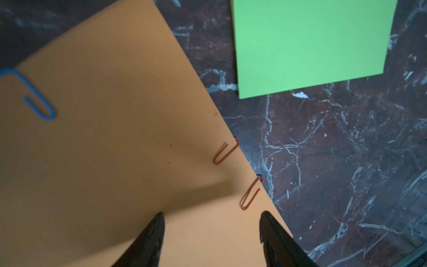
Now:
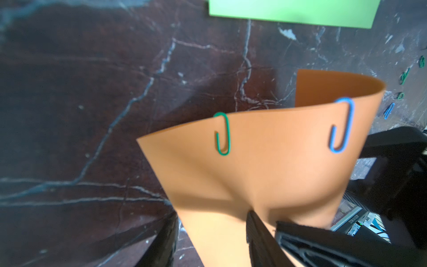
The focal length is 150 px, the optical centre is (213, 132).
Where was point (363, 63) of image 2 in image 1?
[383, 100]
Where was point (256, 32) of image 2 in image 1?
[274, 100]
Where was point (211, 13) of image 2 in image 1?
[240, 98]
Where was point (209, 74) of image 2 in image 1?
[240, 133]
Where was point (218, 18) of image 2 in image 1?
[245, 99]
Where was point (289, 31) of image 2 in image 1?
[301, 93]
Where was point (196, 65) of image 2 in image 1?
[231, 129]
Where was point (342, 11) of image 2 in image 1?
[347, 69]
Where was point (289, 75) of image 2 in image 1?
[306, 123]
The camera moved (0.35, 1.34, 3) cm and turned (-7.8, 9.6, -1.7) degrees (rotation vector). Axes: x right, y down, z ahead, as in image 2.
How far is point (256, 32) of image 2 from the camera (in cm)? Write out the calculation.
Match in image 1: (274, 100)
Lens distortion: small, but non-square pixels can throw off triangulation
Depth ~ 7.7 cm
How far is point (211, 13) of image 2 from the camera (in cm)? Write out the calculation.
Match in image 1: (240, 98)
Lens distortion: small, but non-square pixels can throw off triangulation
Depth ~ 6.2 cm
